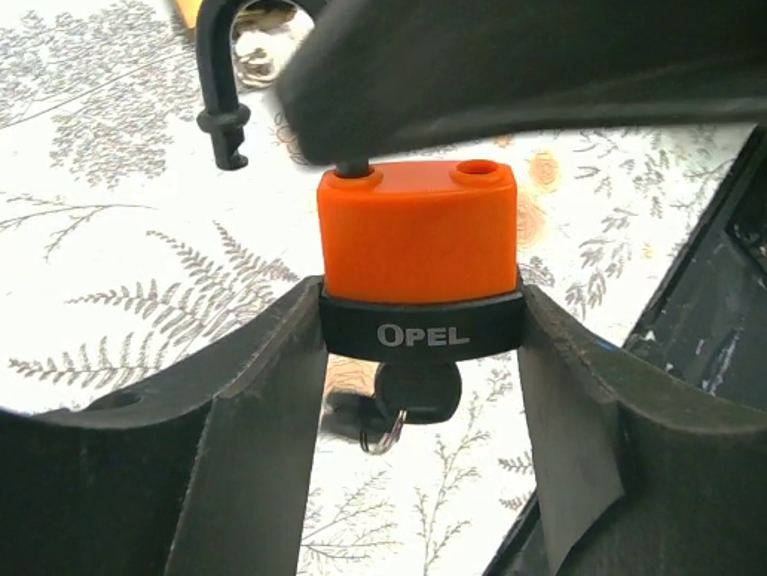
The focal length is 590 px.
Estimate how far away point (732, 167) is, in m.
0.47
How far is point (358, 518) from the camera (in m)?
0.27
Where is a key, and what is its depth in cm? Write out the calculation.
Position in the image: (425, 390)
Edge pixels: (375, 393), (461, 393)
Apparent span = 461 - 375 = 86 px
Physical span ≈ 2.1 cm
Depth = focal length × physical span / apparent span = 590 × 2.1 / 86 = 14.4 cm
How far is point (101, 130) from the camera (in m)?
0.26
